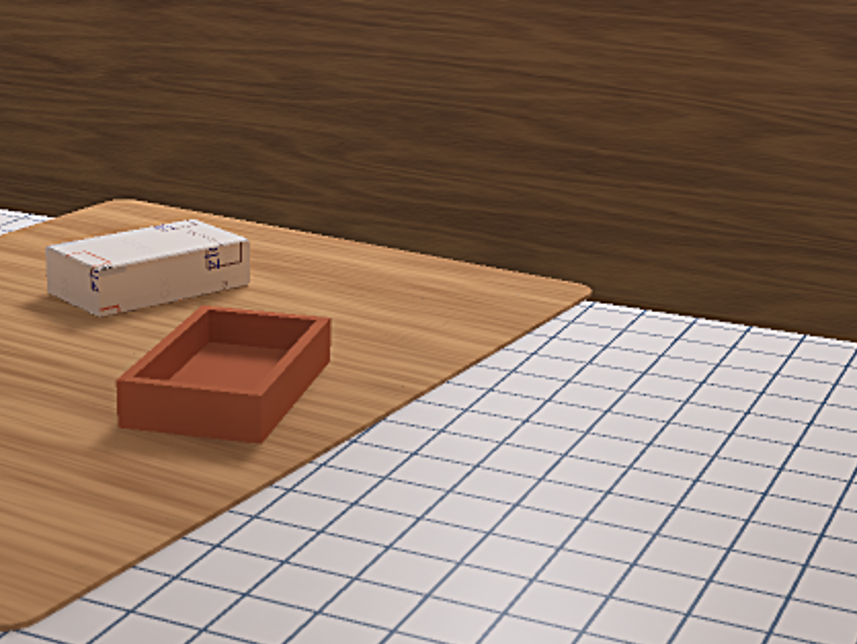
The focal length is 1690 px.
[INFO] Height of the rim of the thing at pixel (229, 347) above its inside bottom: 1.4 centimeters
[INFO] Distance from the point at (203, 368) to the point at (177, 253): 10.5 centimeters
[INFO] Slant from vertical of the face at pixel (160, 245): 89°
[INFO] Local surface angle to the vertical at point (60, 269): 0°
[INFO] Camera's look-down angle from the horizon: 18°
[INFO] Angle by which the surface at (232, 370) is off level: 0°
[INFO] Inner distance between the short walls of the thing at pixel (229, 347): 8.4 centimeters
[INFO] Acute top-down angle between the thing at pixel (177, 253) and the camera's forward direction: 47°
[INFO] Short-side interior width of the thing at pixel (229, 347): 4.7 centimeters
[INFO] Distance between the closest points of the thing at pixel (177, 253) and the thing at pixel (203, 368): 5.9 centimeters
